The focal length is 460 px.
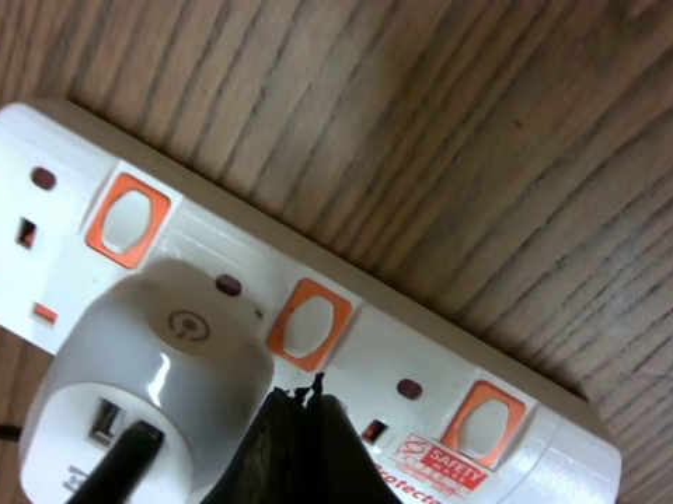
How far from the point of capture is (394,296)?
130 millimetres

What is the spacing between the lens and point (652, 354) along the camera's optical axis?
0.444ft

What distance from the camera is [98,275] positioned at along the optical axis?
0.12 meters

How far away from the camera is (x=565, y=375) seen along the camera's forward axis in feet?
0.46

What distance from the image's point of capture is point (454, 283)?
0.13m

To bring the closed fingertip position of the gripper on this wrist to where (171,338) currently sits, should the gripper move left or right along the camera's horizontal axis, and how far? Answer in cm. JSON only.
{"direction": "left", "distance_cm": 2.8}

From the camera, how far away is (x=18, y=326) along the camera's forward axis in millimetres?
127

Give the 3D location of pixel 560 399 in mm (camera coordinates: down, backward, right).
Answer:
(42, -132, 63)

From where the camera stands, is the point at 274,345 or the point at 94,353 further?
the point at 274,345

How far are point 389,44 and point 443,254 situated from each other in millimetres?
58

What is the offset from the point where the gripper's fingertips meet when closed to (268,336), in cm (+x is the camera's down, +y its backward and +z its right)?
(-1.2, -2.3, -1.3)

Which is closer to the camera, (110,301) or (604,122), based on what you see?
(110,301)

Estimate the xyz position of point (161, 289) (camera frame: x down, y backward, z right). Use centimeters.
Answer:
(0.8, -10.1, -3.9)

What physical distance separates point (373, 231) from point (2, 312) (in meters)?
0.11

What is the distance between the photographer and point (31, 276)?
120mm

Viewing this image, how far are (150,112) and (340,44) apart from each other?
0.06 m

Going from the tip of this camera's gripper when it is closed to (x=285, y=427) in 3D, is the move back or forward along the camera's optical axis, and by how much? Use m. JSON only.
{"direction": "back", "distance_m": 0.020}

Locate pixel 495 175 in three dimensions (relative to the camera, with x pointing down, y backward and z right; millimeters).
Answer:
(-20, -121, 42)

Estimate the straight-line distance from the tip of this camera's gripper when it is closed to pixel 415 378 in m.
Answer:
0.04

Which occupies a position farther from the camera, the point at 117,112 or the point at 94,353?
the point at 117,112

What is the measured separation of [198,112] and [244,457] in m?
0.09

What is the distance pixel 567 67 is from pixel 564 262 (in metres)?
0.05

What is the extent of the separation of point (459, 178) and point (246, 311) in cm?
6.6

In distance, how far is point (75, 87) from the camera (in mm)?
125

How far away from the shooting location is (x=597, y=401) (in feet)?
0.47
